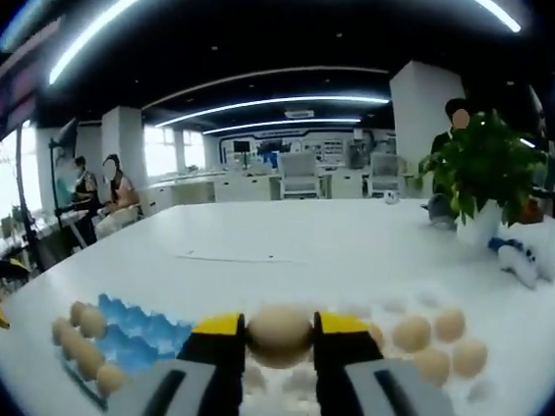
The distance separating the blue tray located at [135, 329] and the spot at [430, 160] is roughly 72.0 cm.
The z-distance from the camera to the blue tray located at [135, 329] is 16.1 cm.
In camera coordinates, the egg located at [279, 333] has a depth of 8.9 cm.
As the crow flies, the white tray located at [395, 351] to the spot at [133, 222] is 243.3 cm.
The white tray located at [395, 351] appears at a camera distance of 13.0 cm.
The offset in depth of the spot at [133, 222] relative to the spot at [398, 233] is 138.3 cm.
By my estimate, the spot at [256, 248] is 46.9 cm from the camera.
